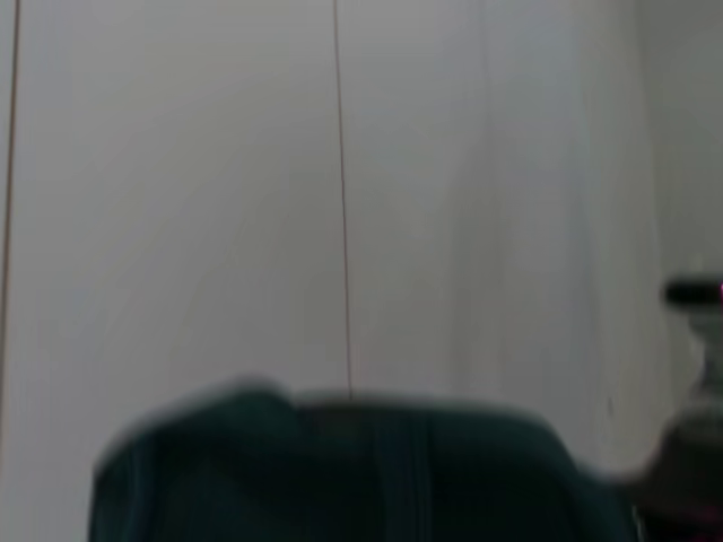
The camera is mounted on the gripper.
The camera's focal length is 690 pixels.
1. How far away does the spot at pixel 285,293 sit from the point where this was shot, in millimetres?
Around 726 millimetres
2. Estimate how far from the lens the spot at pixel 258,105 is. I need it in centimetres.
Around 74.0 centimetres
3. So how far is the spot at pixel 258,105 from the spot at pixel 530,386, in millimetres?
Around 626 millimetres
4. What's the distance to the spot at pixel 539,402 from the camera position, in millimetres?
Around 1101 millimetres
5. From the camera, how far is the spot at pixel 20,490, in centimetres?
Around 50.5 centimetres
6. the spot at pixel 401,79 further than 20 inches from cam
Yep
